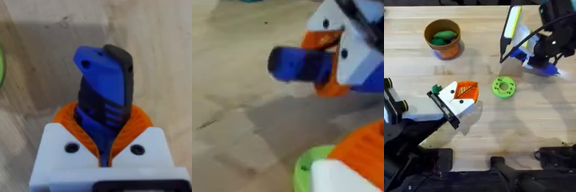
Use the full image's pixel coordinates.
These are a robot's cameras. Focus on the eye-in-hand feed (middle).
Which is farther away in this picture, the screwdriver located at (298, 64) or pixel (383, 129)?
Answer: the screwdriver located at (298, 64)
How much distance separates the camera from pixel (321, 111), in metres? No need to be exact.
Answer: around 0.49 metres
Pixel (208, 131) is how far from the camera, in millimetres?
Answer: around 429 millimetres
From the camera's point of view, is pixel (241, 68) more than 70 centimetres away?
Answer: no
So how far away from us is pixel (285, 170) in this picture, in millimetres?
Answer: around 394 millimetres
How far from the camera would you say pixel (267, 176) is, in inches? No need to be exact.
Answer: around 15 inches
